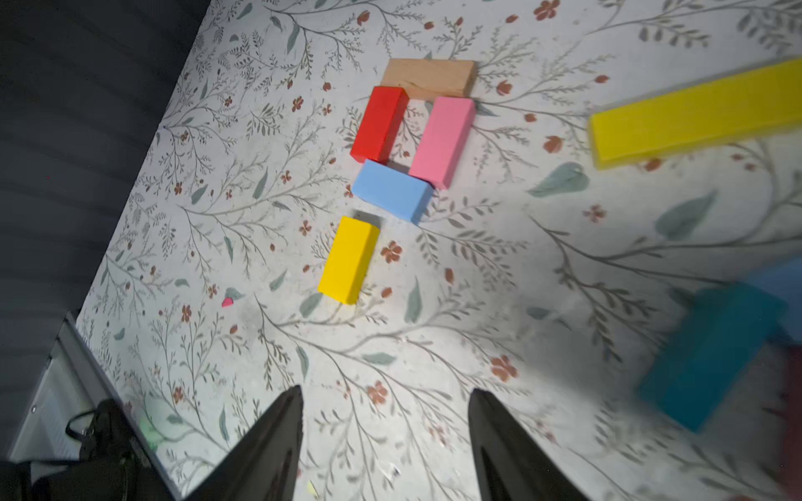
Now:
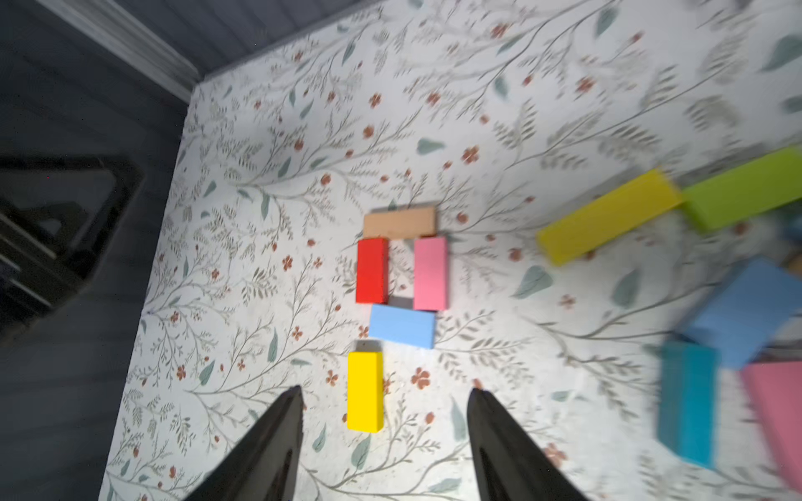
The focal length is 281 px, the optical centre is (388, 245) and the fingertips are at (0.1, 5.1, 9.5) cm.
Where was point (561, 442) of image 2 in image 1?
[517, 358]
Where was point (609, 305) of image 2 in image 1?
[649, 231]
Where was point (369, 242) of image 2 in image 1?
[383, 91]
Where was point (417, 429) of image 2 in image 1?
[370, 299]
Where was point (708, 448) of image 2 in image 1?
[700, 421]
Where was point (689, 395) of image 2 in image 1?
[704, 357]
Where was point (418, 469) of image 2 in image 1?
[358, 336]
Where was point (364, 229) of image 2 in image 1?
[383, 78]
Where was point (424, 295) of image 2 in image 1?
[423, 163]
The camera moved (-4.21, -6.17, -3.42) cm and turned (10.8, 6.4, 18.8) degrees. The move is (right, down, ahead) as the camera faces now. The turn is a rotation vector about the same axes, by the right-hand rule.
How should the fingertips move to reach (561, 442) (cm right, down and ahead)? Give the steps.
In image 1: (517, 358)
Lens distortion: small, but non-square pixels can throw off triangulation
Depth ≈ 19.9 cm
Right of the camera ≈ 12.3 cm
Down from the camera ≈ 13.0 cm
Offset = (right, down, depth) − fingertips = (12.3, 13.0, 19.9) − (0.1, 5.1, 9.5) = (12.2, 7.9, 10.4) cm
Would closing now pinch that exact spot? no
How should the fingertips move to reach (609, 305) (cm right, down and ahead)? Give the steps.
In image 1: (649, 231)
Lens distortion: small
With the camera's turn undone = (649, 231) rotated by (-10.8, -6.4, -18.8) degrees = (585, 212)
Shift in y = 212 − 305 = -93 px
Pixels from centre = 212 − 245 = -33 px
Depth = (focal length × move down − pixels from centre × move ahead) ÷ shift = (281 × (-6.17) − (-33) × (-3.42)) ÷ (-93) = (-1733.77 − 112.86) ÷ (-93) = -1846.63 ÷ (-93) = 19.9 cm
Right of the camera ≈ 15.7 cm
Down from the camera ≈ 3.9 cm
Offset = (right, down, depth) − fingertips = (15.7, 3.9, 19.9) − (0.1, 5.1, 9.5) = (15.6, -1.2, 10.4) cm
Would closing now pinch that exact spot? no
